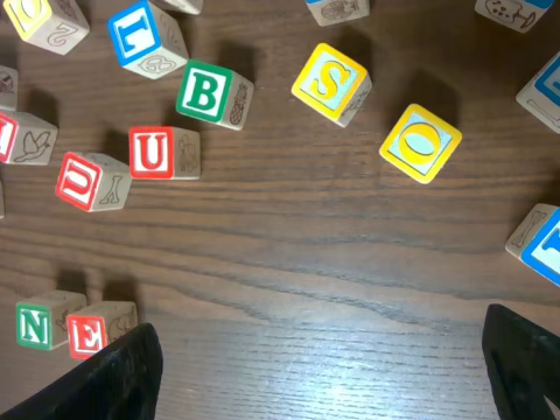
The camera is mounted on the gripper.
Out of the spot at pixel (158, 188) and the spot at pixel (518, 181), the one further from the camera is the spot at pixel (158, 188).
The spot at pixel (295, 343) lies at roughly twenty-four centimetres from the camera.
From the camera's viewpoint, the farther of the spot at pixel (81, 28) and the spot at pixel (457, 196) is the spot at pixel (81, 28).
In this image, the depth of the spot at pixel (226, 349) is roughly twenty-five centimetres.
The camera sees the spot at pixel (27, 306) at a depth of twenty-seven centimetres.
